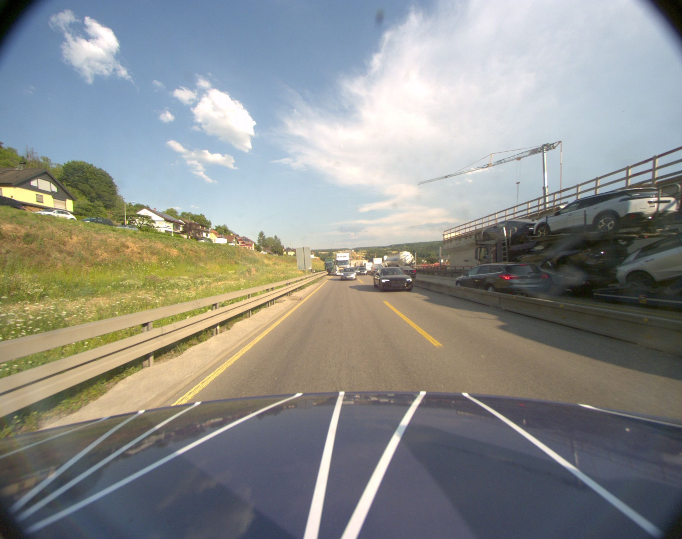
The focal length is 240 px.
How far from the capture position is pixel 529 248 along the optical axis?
36.8 ft

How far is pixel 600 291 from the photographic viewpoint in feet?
30.3

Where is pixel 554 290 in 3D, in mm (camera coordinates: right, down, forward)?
(6970, 594, 7867)

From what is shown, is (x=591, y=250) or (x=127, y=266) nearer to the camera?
(x=591, y=250)

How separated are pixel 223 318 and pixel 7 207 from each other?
29.7 metres

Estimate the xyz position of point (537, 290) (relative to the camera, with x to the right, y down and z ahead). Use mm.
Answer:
(6402, 604, 7848)

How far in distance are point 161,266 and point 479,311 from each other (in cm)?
2993

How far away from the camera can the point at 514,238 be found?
12.4 metres

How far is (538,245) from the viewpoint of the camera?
34.9 feet

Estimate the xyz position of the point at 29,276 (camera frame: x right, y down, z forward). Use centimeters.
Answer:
(-1496, 19, 1146)

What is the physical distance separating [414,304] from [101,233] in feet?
105

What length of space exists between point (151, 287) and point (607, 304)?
74.2 ft

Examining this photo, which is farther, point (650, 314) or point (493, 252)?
point (493, 252)

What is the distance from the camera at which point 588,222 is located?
8843 mm

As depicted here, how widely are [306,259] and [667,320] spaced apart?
19.4 metres

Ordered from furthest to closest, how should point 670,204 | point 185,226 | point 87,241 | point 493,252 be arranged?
point 185,226 → point 87,241 → point 493,252 → point 670,204

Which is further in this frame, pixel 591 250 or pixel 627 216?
pixel 591 250

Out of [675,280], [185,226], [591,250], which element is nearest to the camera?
[675,280]

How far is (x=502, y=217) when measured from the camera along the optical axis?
76.1 feet

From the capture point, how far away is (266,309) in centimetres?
967

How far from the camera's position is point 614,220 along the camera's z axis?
799 centimetres

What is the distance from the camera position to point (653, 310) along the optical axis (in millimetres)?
7211

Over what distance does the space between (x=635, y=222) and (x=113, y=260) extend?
31.2 m
